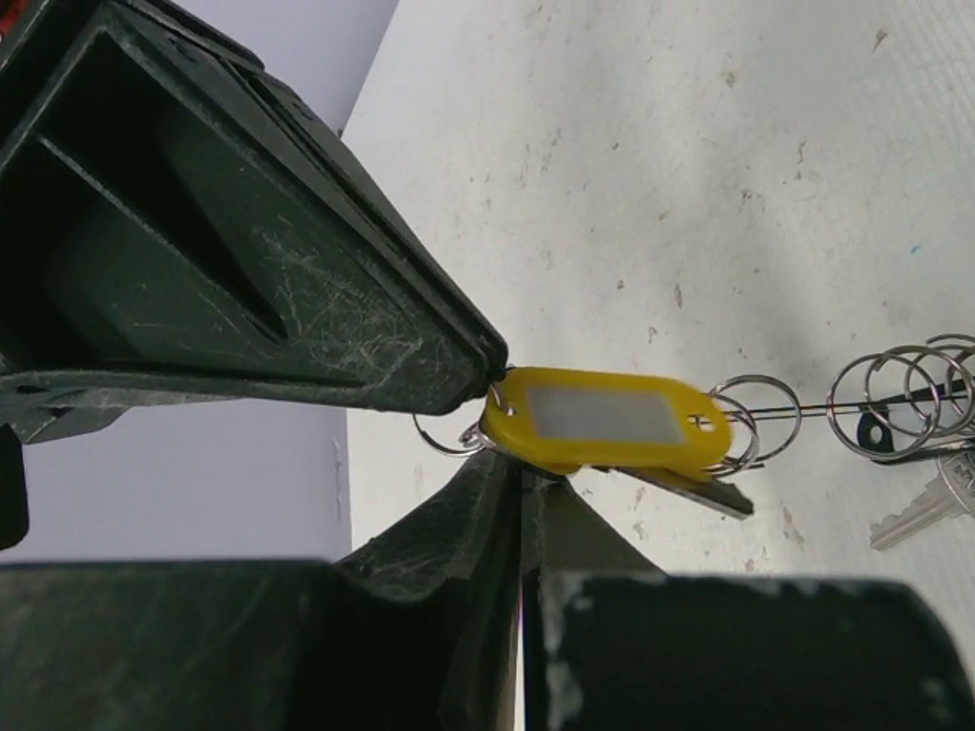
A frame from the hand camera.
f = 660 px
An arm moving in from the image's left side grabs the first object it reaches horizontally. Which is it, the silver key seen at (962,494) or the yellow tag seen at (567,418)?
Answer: The yellow tag
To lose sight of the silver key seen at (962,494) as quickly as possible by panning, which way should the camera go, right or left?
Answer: Left
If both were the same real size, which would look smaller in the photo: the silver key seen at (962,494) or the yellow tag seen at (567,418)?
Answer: The silver key
